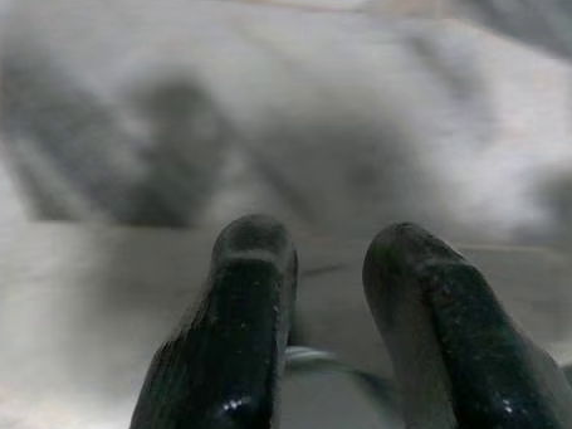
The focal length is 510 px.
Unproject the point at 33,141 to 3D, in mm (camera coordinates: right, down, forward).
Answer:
(-297, -86, 606)

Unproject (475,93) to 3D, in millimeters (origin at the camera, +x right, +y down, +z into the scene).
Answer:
(263, -167, 697)

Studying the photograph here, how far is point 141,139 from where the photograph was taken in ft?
2.047

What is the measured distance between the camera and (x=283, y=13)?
662mm

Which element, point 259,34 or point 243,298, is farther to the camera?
point 259,34

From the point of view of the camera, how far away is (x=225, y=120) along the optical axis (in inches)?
25.16

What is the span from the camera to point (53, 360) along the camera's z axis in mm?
578

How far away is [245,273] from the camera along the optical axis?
0.073 metres

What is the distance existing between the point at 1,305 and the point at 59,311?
0.062 metres

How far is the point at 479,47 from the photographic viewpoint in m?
0.710

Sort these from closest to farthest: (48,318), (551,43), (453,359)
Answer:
(453,359) < (48,318) < (551,43)

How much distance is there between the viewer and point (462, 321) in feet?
0.209

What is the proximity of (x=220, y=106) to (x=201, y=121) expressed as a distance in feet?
0.100

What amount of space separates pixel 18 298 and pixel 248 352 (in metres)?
0.606

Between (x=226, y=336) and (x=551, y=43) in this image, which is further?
(x=551, y=43)

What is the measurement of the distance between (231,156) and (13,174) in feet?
0.834

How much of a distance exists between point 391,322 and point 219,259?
0.102ft

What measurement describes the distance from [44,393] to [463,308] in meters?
0.612

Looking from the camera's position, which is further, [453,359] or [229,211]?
[229,211]

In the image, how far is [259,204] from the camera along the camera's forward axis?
25.04 inches

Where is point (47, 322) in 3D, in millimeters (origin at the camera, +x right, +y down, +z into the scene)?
(-268, 121, 583)

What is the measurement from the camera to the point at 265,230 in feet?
0.287

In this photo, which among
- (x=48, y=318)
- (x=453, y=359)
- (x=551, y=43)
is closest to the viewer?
(x=453, y=359)
